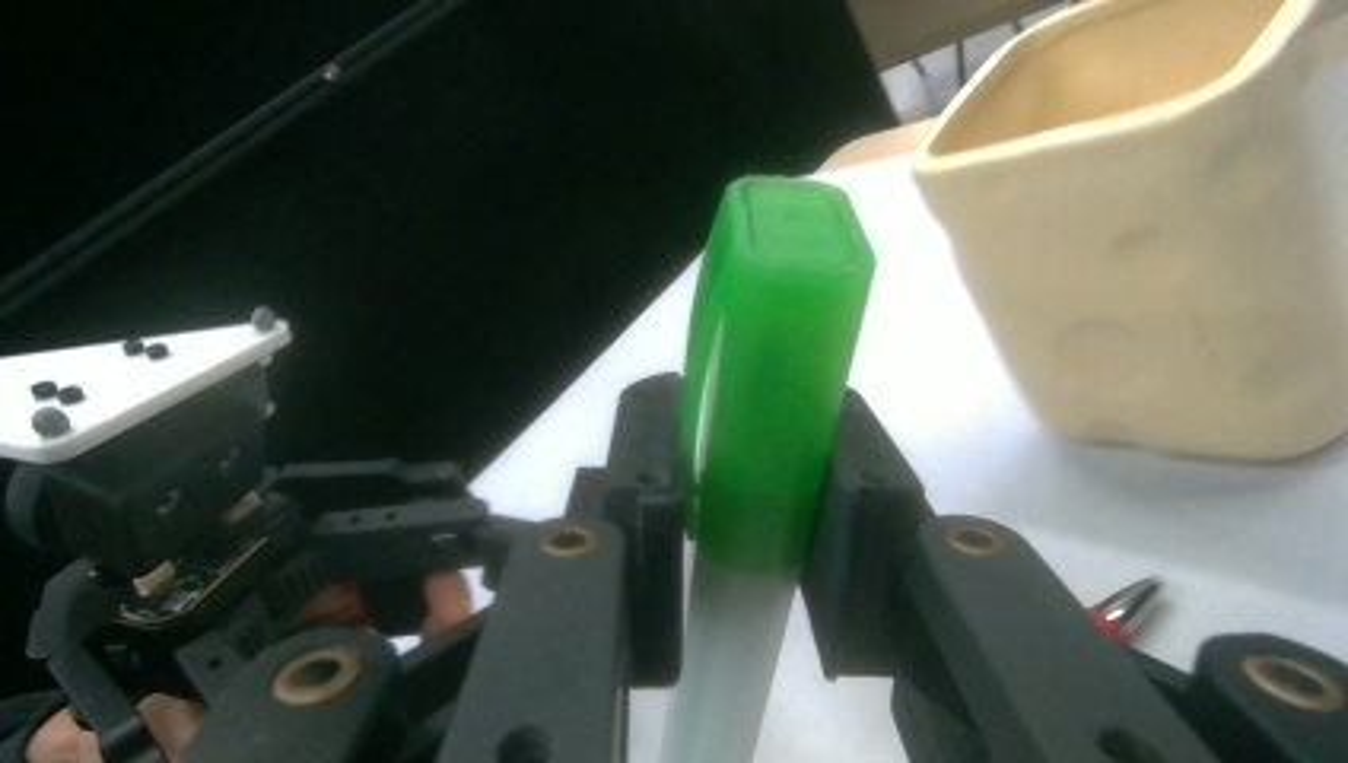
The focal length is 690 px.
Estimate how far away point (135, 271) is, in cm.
101.4
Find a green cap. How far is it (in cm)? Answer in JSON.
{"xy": [790, 262], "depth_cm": 7.1}
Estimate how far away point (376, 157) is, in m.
1.160
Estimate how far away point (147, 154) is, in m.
1.012
